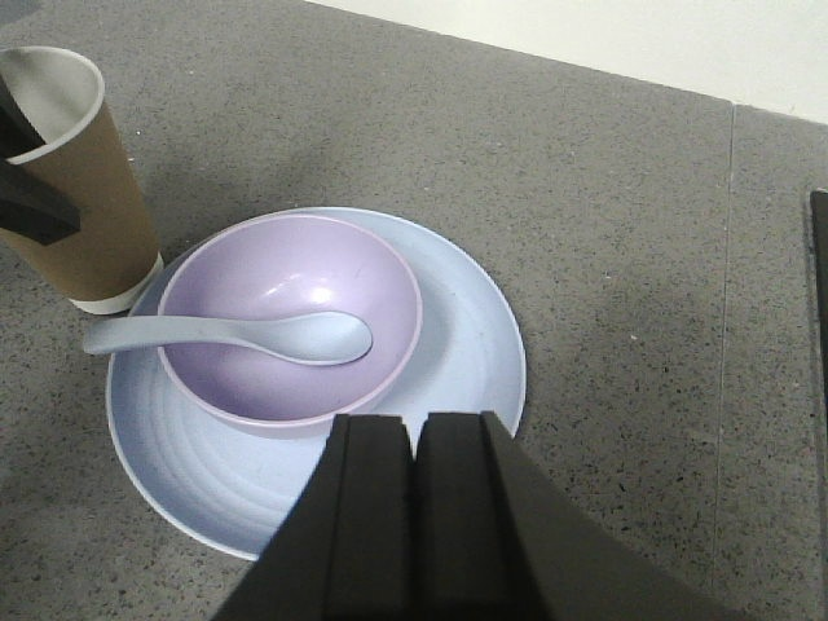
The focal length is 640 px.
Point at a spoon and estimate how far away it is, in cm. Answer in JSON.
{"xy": [329, 337], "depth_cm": 37.6}
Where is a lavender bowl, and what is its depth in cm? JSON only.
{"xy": [274, 265], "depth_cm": 38.0}
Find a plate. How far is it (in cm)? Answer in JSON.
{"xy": [225, 484], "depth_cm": 32.4}
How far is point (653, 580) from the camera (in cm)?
7.0
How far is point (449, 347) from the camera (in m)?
0.384
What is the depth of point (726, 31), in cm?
53.6
